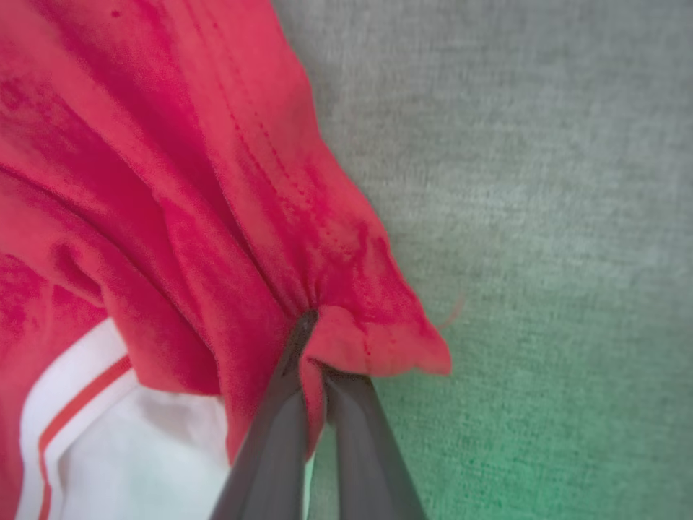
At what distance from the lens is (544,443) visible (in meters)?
0.094

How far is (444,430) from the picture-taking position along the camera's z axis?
9.7 cm

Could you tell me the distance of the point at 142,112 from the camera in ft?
0.326

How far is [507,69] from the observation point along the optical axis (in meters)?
0.091

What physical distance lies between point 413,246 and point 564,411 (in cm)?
5.8

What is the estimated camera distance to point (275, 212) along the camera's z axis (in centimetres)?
9.6

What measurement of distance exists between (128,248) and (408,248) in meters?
0.078

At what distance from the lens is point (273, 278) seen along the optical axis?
96 millimetres

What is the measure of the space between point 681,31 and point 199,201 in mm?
123

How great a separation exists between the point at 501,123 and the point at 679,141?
0.041 metres

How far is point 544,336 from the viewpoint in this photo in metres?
0.092

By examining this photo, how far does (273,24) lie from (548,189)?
0.079 meters

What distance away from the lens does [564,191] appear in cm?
9.0

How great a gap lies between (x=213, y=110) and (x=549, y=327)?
101mm

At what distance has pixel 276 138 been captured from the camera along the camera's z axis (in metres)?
0.094

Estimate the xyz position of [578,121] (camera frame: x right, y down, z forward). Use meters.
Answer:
(0.055, -0.032, 0.090)

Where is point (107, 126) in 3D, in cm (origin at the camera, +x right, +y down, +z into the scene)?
(-6.8, -3.8, 9.9)

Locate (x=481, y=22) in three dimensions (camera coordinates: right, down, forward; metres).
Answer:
(0.032, -0.057, 0.091)
